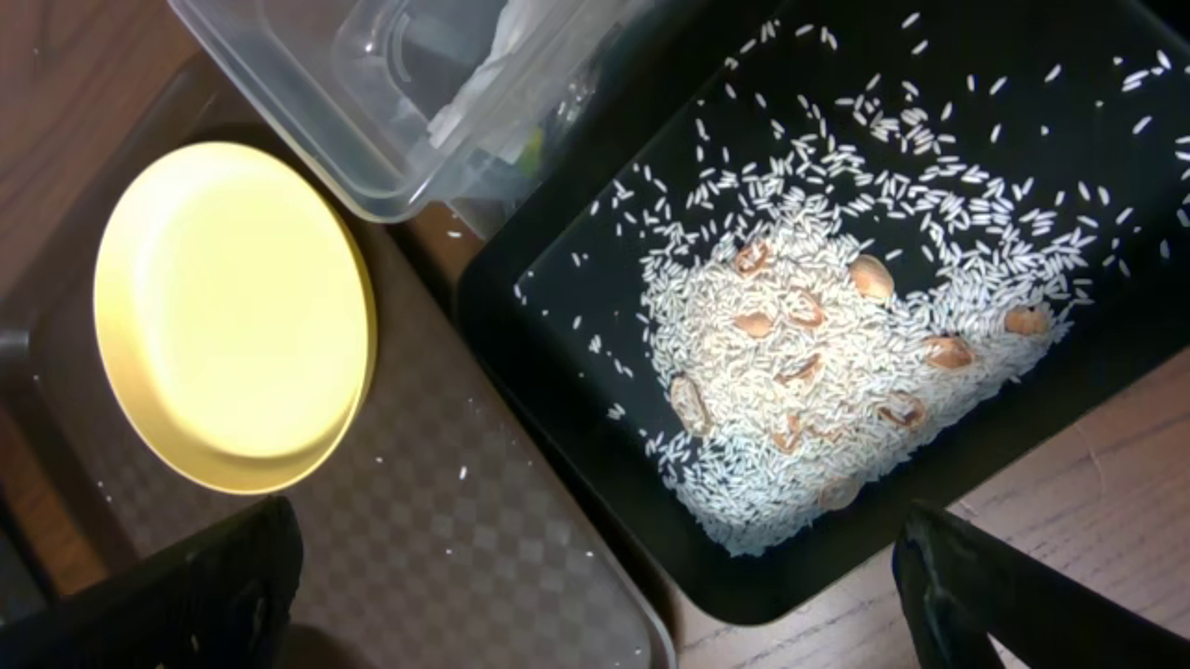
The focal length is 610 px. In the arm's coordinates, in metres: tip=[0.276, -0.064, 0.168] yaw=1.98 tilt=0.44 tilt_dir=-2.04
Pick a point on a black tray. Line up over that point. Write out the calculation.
Black tray: at (1010, 38)
Where the gripper would land: (708, 376)
Gap right in the picture ~ 0.105 m
Gap up in the picture ~ 0.129 m
Picture right, in the arm's axes = (cos(yaw), sin(yaw)) = (cos(1.98), sin(1.98)) = (-0.398, 0.917)
Picture up, in the arm's axes = (-sin(yaw), cos(yaw)) = (-0.917, -0.398)
Move = gap right * picture right + gap up * picture up = 0.105 * (-0.398, 0.917) + 0.129 * (-0.917, -0.398) = (-0.160, 0.045) m
Goal = tip + move = (0.276, -0.064) + (-0.160, 0.045) = (0.116, -0.019) m
Distance to move = sqrt((-0.160)**2 + 0.045**2) = 0.166 m
Lined up before the move (within 0.02 m)? 0.166 >= 0.02, so no
